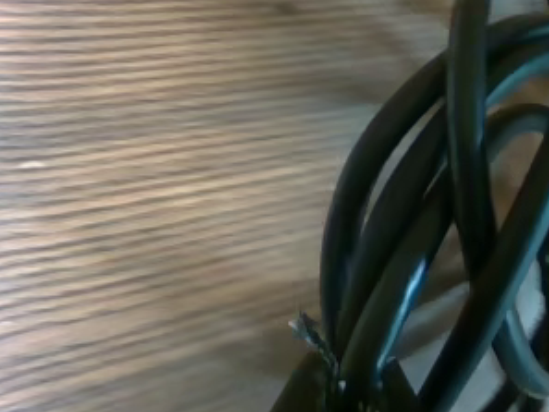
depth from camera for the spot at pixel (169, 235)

13.5cm

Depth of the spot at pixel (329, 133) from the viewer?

14.3cm

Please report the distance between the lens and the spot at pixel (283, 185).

14.2cm

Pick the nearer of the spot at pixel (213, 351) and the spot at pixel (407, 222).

The spot at pixel (407, 222)

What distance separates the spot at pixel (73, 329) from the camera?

13.4cm

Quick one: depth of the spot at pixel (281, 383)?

15.7cm

